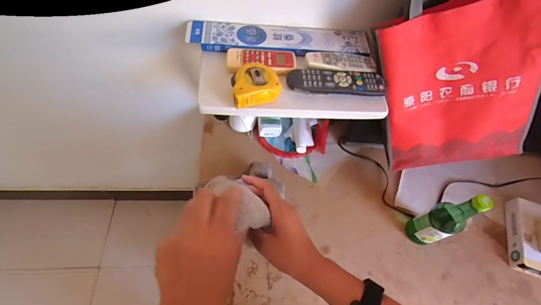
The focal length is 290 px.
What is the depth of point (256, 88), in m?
0.489
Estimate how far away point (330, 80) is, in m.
0.531
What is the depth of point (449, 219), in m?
0.550
